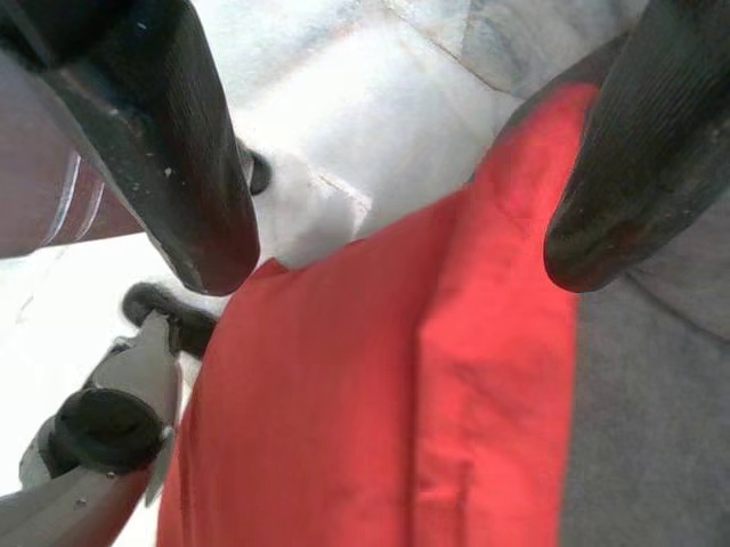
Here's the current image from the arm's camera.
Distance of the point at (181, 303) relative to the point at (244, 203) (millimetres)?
roughly 619 mm

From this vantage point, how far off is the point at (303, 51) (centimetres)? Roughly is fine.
About 63 cm.

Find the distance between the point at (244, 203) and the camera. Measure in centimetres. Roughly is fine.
About 8 cm.

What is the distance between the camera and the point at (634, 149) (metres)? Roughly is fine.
It's 0.07 m away.

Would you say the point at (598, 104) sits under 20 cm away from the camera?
Yes.

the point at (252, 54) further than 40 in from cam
No.

